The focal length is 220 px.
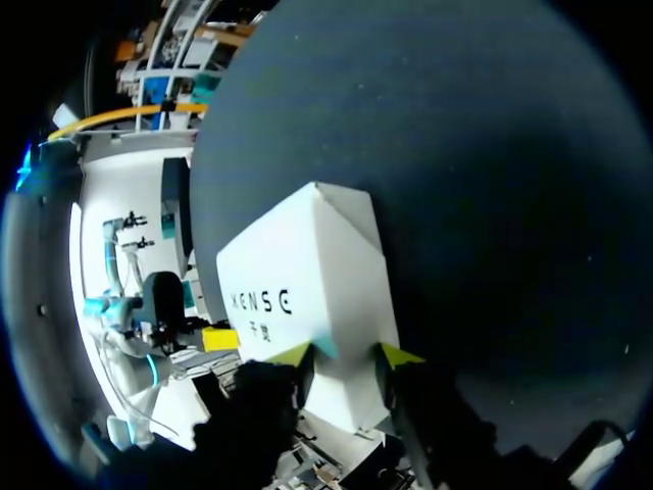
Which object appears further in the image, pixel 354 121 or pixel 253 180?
pixel 253 180

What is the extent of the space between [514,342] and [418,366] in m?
0.054

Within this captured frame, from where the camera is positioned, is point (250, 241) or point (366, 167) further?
point (250, 241)

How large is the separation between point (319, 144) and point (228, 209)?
22.8 centimetres

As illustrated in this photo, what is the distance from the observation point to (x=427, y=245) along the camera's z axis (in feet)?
0.341

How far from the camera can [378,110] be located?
0.346ft

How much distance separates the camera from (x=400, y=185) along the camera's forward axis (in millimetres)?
108

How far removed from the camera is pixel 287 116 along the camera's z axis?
16.5cm

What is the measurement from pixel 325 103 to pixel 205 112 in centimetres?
63.0

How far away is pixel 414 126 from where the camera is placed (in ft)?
0.306

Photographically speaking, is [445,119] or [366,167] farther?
[366,167]

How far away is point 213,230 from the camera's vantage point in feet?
1.267

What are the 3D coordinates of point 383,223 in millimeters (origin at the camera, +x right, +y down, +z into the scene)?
(24, -22, 120)

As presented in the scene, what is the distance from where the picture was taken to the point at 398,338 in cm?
12.4

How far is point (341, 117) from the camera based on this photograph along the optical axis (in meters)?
0.125

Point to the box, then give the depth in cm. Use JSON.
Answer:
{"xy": [307, 271], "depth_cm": 10.2}

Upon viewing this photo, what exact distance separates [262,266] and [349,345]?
76 mm

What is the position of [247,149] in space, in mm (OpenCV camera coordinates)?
(-122, -145, 230)
